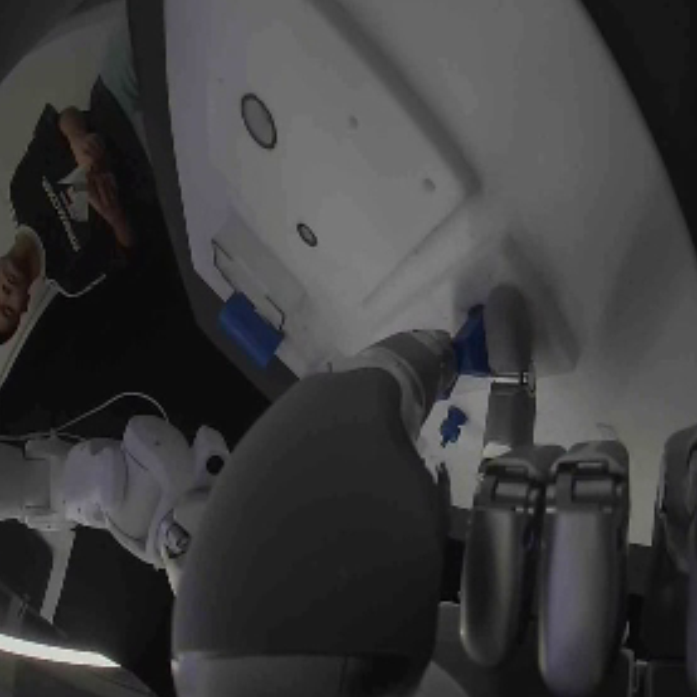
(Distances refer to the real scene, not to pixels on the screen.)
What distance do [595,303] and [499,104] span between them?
0.204 feet

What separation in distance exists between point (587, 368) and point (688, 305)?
50 mm

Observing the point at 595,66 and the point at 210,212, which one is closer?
the point at 595,66

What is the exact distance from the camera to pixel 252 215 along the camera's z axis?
8.69 inches

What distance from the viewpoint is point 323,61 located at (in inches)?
4.00

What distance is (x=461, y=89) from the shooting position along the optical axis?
0.087 m

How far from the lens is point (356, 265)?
0.540ft

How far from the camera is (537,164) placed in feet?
0.278

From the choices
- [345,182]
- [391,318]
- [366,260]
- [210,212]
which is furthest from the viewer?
[210,212]

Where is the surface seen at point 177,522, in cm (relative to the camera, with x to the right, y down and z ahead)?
(-16.7, 12.0, 29.1)

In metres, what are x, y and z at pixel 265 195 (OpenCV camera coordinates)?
(-0.045, -0.064, 0.176)

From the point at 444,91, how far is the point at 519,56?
2.5 centimetres

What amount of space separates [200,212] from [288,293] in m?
0.116

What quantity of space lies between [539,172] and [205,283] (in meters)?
0.434

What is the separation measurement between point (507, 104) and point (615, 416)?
4.50 inches

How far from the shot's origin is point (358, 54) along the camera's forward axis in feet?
0.307

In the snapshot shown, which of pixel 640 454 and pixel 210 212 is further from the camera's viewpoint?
pixel 210 212

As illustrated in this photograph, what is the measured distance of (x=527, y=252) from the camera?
4.13 inches

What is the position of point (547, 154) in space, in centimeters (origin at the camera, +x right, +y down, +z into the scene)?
(5.2, -4.7, 8.1)

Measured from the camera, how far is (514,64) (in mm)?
73

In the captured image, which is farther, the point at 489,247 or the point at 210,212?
the point at 210,212

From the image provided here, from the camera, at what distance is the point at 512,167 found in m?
0.091

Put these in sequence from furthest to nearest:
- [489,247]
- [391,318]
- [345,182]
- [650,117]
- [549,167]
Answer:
[391,318] → [345,182] → [489,247] → [549,167] → [650,117]
